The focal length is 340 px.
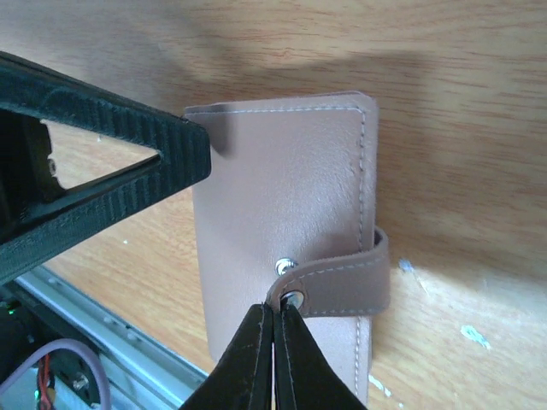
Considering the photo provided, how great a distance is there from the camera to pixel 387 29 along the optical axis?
0.093m

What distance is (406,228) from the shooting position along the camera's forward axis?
10.8 centimetres

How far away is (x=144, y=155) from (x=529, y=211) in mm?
155

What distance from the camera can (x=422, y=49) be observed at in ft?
0.296

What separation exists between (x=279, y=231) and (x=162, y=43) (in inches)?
3.70

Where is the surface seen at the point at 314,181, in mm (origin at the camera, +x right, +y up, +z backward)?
(12, 6, -96)

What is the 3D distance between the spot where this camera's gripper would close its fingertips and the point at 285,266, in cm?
1.9

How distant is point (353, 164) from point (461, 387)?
0.089 metres

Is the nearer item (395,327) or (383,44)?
(383,44)

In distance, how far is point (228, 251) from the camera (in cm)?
12.4

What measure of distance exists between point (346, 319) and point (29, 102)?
10.5 centimetres

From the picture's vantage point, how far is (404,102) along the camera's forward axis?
97 millimetres

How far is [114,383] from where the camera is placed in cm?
27.5

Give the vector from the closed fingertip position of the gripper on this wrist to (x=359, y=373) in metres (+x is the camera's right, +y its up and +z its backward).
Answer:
(0.029, -0.023, -0.015)

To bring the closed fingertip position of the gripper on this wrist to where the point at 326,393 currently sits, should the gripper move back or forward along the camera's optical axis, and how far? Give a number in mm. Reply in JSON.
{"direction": "back", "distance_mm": 42}

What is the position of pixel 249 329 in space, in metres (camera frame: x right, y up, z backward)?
(-0.005, -0.029, -0.076)

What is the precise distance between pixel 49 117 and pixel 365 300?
96 mm

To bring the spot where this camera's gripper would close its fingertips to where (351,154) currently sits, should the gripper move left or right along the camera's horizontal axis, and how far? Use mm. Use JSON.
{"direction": "right", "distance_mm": 21}

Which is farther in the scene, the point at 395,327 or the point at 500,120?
the point at 395,327

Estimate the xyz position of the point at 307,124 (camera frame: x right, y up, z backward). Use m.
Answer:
(0.010, 0.022, -0.094)

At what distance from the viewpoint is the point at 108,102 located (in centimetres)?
8.9

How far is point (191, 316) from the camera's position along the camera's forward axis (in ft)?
0.616

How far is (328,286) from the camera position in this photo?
9.3 centimetres

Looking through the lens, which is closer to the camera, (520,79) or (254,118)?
(520,79)

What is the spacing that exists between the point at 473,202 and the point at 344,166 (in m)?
0.039
